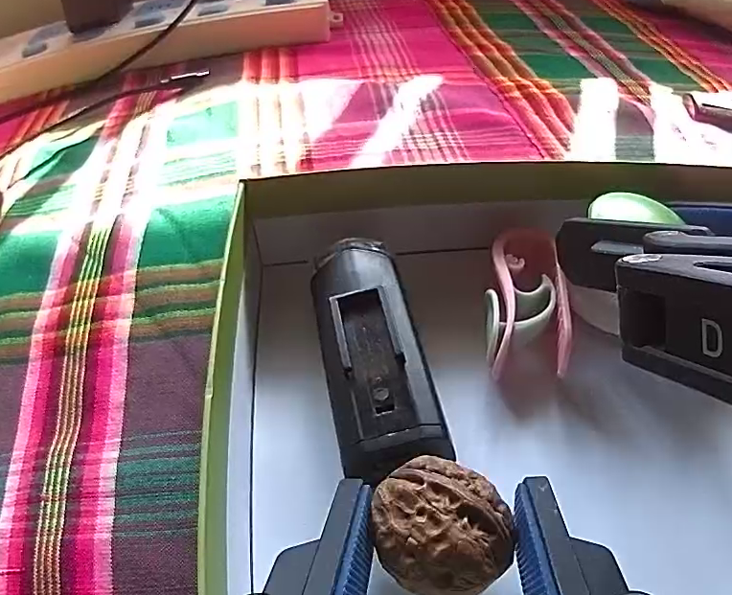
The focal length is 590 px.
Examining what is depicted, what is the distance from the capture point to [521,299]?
0.519 feet

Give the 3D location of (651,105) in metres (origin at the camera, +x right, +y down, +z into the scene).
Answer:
(0.148, -0.105, 0.277)

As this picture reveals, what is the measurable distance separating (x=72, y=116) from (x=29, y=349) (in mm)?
173

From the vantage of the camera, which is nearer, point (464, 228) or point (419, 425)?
point (419, 425)

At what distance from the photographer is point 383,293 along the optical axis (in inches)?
5.92

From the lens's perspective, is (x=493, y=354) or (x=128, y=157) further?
(x=128, y=157)

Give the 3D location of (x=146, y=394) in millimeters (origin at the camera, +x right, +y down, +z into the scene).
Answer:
(-64, 27, 161)

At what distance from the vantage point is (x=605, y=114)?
0.861 feet

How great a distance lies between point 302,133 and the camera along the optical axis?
251mm

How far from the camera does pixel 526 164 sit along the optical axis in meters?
0.170

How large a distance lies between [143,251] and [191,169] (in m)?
0.051

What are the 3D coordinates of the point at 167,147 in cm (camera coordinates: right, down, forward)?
(-9.1, -6.9, 25.2)

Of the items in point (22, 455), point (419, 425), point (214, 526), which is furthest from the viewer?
point (22, 455)

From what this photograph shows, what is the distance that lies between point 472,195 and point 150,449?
0.389 ft

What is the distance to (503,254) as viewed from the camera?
166 millimetres

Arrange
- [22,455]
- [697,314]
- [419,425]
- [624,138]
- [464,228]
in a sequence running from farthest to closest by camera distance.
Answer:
1. [624,138]
2. [464,228]
3. [22,455]
4. [419,425]
5. [697,314]

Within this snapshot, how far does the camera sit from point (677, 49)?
0.346 meters

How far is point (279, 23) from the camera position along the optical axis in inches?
12.55

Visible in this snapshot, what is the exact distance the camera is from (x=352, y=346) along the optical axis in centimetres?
14.2

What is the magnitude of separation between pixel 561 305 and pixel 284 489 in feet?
0.282

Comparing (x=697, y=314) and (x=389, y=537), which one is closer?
(x=697, y=314)

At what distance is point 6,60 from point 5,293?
22.1cm

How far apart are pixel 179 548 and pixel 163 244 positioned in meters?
0.112
